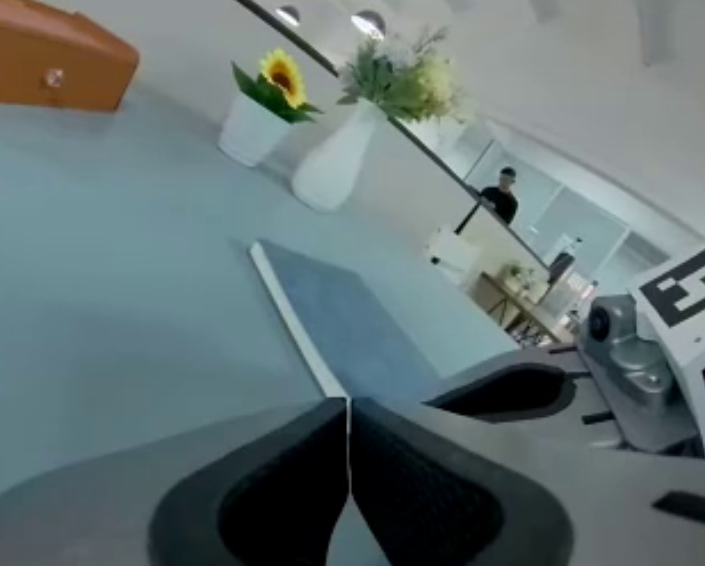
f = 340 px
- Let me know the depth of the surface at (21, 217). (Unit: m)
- 0.144 metres
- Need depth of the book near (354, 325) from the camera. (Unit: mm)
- 284 millimetres
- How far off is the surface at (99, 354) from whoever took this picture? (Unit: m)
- 0.130 metres
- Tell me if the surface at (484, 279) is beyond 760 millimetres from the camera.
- yes
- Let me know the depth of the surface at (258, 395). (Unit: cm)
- 17.7 centimetres
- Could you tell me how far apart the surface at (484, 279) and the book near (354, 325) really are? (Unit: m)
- 1.734 metres
